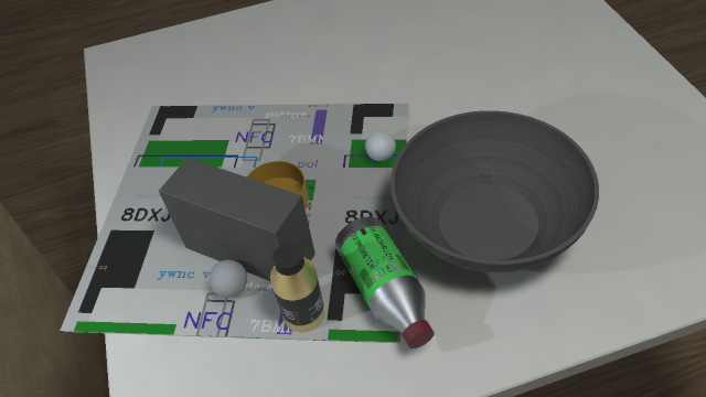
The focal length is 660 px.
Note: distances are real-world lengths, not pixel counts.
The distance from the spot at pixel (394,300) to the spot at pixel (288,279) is 11.0 centimetres.
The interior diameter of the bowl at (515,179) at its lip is 21.7 centimetres.
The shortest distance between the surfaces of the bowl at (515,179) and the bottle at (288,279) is 10.7 centimetres.
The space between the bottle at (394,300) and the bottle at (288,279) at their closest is 3.9 centimetres.
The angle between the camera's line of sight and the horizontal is 50 deg.
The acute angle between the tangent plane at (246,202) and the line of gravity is 90 deg.
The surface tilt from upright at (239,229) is 0 deg.
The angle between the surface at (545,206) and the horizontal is 42 deg.
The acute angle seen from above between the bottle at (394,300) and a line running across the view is 65 deg.
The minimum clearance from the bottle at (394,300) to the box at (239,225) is 2.9 centimetres.
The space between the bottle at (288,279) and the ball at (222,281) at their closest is 4.8 centimetres.
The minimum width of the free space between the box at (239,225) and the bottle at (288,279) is 1.0 centimetres.
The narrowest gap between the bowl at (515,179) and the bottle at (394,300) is 2.3 centimetres.
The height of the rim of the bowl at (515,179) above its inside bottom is 7.3 centimetres.
